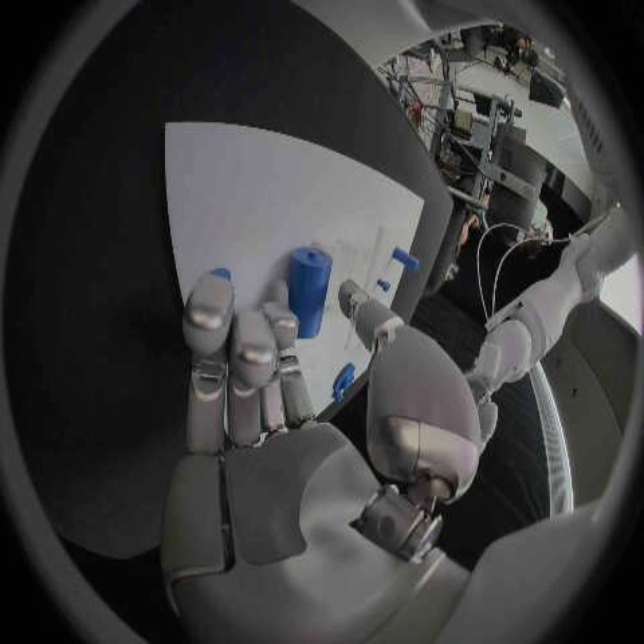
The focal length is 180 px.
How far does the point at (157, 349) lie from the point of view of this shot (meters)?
0.099 meters.
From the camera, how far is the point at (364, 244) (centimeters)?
That's 20.1 centimeters.
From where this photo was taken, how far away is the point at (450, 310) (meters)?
Close to 2.244 meters.
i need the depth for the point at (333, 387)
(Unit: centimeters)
About 35.2 centimeters from the camera.
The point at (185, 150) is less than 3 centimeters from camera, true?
No
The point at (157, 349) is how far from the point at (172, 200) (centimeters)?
My estimate is 8.4 centimeters.
